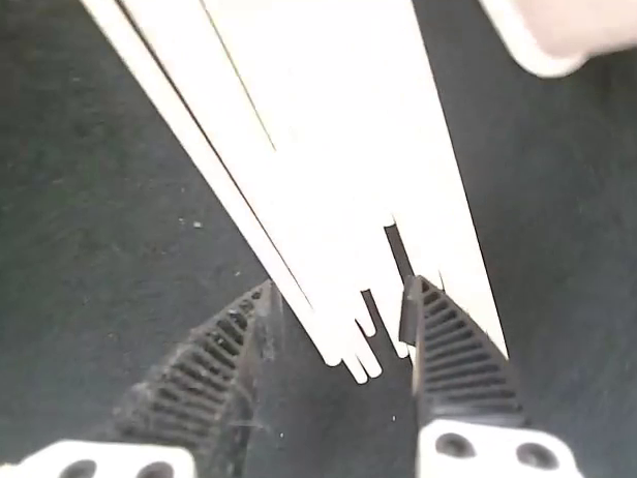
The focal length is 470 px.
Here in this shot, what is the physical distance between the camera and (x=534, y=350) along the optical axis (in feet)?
0.613

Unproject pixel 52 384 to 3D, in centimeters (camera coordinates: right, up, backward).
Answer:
(-8.3, -4.5, -14.6)

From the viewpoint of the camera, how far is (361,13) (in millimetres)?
148

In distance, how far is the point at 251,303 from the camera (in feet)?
0.393

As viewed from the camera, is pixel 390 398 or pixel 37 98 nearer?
pixel 37 98

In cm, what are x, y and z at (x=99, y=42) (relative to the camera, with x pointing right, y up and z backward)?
(-6.2, 5.6, -13.3)

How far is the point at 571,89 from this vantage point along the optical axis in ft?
0.562

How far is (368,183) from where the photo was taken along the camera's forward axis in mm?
158

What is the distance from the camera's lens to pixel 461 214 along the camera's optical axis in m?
0.168

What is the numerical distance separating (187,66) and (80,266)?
0.224 ft

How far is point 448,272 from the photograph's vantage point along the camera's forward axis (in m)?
0.171

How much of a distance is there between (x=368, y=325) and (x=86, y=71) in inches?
4.72

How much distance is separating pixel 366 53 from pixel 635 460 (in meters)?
0.216

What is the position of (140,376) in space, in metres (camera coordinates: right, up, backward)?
(-0.057, -0.044, -0.152)

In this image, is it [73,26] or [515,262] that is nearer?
[73,26]

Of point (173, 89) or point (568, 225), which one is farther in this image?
point (568, 225)

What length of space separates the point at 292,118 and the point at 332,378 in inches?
3.59

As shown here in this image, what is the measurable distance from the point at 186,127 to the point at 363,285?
78 mm

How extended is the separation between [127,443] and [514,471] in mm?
62

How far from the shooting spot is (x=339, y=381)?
17.0 centimetres

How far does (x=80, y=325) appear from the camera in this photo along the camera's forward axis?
0.145 meters
